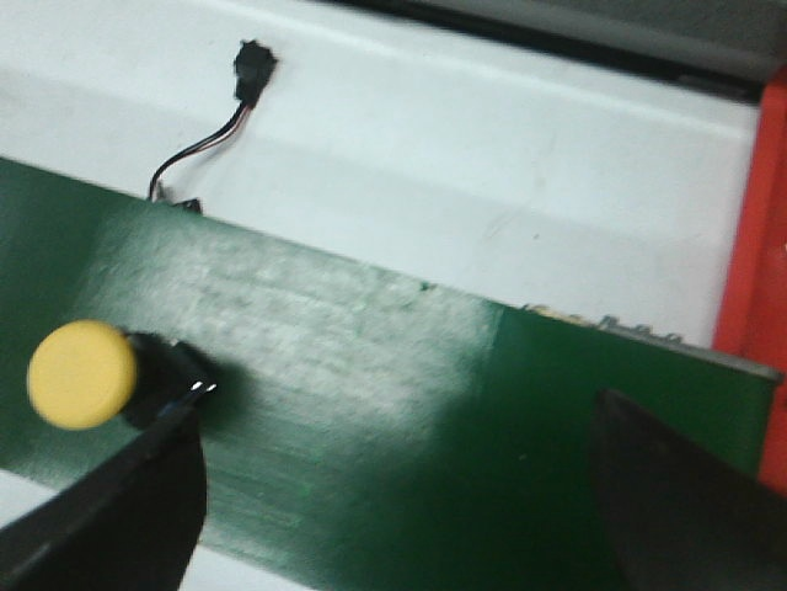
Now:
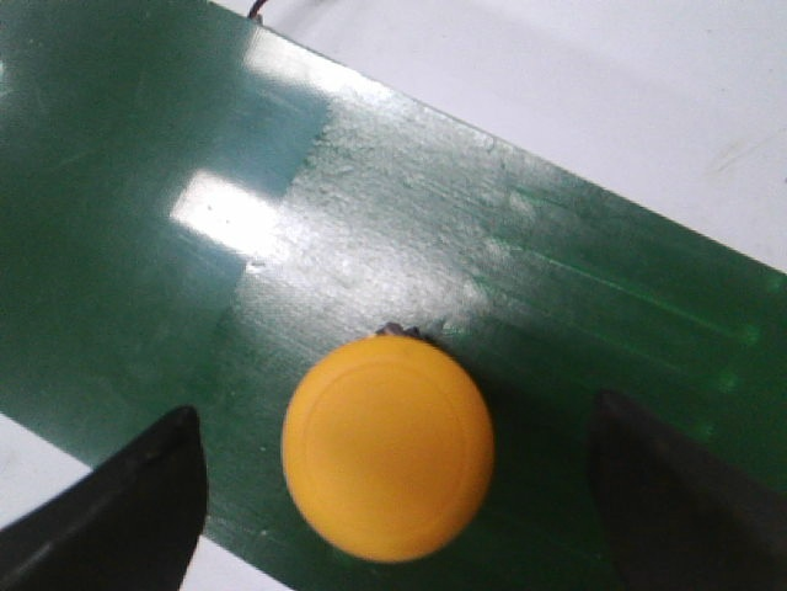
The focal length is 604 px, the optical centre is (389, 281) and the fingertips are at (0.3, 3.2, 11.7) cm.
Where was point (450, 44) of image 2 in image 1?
[298, 180]
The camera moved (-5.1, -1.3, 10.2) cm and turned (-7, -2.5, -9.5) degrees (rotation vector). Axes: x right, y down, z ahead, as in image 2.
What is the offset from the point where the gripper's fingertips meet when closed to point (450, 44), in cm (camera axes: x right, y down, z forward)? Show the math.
Match in image 1: (298, 180)
Lens distortion: small
With the camera's turn undone = (298, 180) rotated by (7, 2.5, 9.5) degrees = (347, 91)
Disparity in x = 347 - 450 = -103 px
Pixels from centre = 347 - 389 = -42 px
Depth = (focal length * move right - pixels from centre * move ahead) / disparity = (604 * (-5.1) - (-42) * 10.2) / (-103) = (-3080.4 - (-428.4)) / (-103) = -2652 / (-103) = 25.7 cm
Right of the camera = (x - centre x) * depth / focal length = (450 - 389) * 25.7 / 604 = 2.6 cm
Down from the camera = (y - centre y) * depth / focal length = (44 - 281) * 25.7 / 604 = -10.1 cm
Offset = (right, down, depth) - fingertips = (2.6, -10.1, 25.7) - (0.3, 3.2, 11.7) = (2.3, -13.3, 14.0) cm
Between the fingers? no
